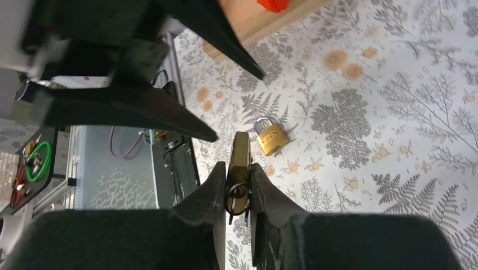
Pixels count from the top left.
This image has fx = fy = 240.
Question: would the brass padlock at (271,138) be more than 0.11 m across
Answer in JSON.
Answer: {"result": false}

